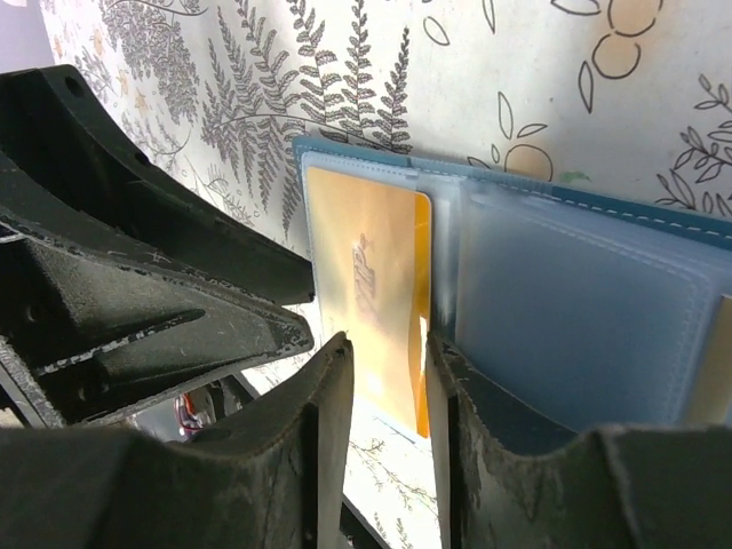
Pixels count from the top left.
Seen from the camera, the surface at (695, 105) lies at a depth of 8.1 cm.
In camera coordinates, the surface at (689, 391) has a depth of 8.9 cm.
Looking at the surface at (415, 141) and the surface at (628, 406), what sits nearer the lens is the surface at (628, 406).
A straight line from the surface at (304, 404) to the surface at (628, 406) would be 6.7 cm long.
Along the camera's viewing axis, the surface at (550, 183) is 10.8 cm out.
